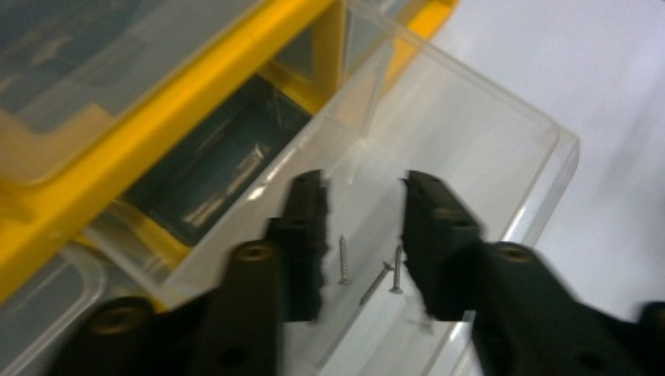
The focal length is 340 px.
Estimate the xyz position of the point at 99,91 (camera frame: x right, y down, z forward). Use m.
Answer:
(-0.054, -0.022, 0.078)

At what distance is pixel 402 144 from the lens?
0.739ft

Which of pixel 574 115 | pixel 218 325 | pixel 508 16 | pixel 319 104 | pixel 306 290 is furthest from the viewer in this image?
pixel 508 16

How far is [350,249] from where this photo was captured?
0.654 ft

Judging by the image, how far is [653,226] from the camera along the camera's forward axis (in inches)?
8.38

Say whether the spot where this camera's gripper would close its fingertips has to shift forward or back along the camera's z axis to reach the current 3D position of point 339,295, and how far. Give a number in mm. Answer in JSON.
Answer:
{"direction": "forward", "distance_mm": 76}

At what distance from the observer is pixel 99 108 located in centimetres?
8.0

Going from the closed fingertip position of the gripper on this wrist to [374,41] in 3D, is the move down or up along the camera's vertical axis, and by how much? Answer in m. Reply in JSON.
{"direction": "up", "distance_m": 0.067}

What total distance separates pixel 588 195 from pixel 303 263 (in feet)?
0.73

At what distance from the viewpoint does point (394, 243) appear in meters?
0.20

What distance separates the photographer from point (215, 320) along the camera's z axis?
0.05 meters

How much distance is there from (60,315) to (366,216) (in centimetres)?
15.0

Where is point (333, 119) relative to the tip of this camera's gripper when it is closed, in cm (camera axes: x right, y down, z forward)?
(-0.9, -3.3, 1.5)

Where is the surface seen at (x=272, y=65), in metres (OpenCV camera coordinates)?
(-0.036, -0.074, 0.203)

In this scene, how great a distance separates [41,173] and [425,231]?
9.1 cm

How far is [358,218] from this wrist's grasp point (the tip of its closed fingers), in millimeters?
94

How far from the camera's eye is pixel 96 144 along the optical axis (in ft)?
0.28

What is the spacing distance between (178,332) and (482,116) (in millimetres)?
231

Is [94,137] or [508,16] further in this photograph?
[508,16]

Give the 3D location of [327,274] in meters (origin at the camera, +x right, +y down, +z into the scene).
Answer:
(-0.003, 0.049, 0.193)

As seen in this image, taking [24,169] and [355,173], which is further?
[355,173]

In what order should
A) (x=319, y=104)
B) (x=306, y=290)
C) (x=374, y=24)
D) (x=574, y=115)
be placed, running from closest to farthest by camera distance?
1. (x=306, y=290)
2. (x=374, y=24)
3. (x=319, y=104)
4. (x=574, y=115)

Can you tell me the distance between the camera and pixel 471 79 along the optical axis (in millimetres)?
121

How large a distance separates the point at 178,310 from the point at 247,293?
0.02 metres

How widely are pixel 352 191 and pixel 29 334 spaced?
0.518 ft

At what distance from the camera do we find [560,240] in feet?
0.68

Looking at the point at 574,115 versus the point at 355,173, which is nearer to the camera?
the point at 355,173
